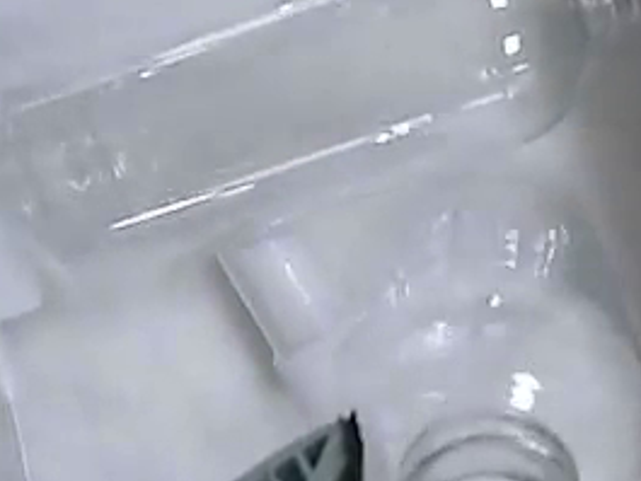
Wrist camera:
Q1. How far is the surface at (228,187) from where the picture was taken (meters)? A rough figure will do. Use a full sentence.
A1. The distance from the camera to the surface at (228,187) is 0.22 m.

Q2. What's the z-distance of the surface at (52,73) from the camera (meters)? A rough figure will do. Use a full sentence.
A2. The surface at (52,73) lies at roughly 0.22 m from the camera.

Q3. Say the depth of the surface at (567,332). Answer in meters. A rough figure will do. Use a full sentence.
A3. The estimated depth of the surface at (567,332) from the camera is 0.22 m.

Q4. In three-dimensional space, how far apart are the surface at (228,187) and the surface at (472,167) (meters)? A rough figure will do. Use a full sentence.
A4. Measured point to point, the surface at (228,187) and the surface at (472,167) are 0.05 m apart.

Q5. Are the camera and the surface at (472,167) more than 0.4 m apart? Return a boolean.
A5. False

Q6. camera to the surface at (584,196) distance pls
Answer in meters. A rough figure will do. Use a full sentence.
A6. The distance between the lens and the surface at (584,196) is 0.21 m.

